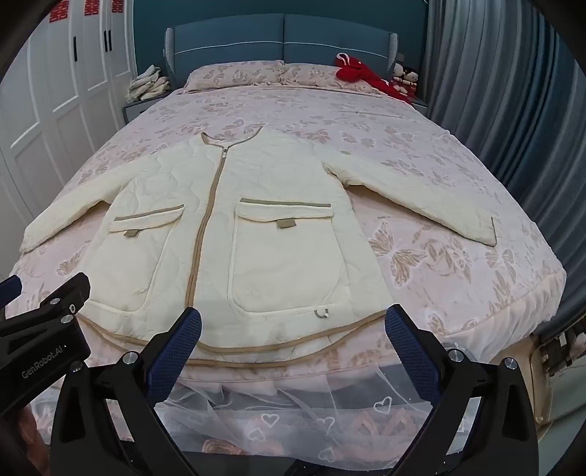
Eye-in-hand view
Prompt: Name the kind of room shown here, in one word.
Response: Bedroom

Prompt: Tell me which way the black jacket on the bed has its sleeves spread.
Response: The jacket is cream, not black; its sleeves spread out to both sides.

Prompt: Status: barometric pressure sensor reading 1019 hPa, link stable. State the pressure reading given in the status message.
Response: The pressure reading is 1019 hPa.

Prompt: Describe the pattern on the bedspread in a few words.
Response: Leafy floral print

Prompt: How much distance separates the camera from the spot at (361, 75) (m)?
Response: Around 1.222 meters

